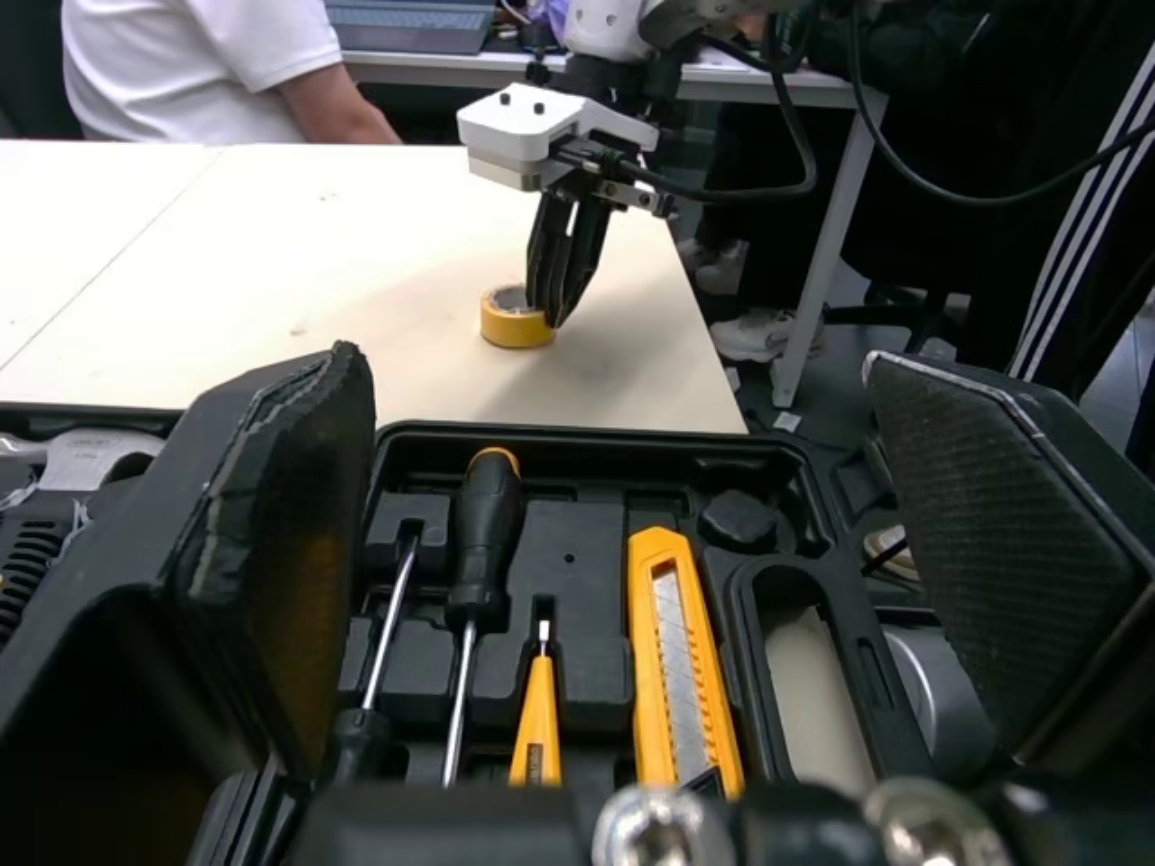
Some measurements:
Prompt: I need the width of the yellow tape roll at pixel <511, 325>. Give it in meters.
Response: 0.036 m

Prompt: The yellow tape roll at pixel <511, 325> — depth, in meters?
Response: 0.402 m

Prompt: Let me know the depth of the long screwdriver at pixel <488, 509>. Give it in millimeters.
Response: 269 mm

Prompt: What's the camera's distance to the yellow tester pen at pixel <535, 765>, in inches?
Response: 8.1 in

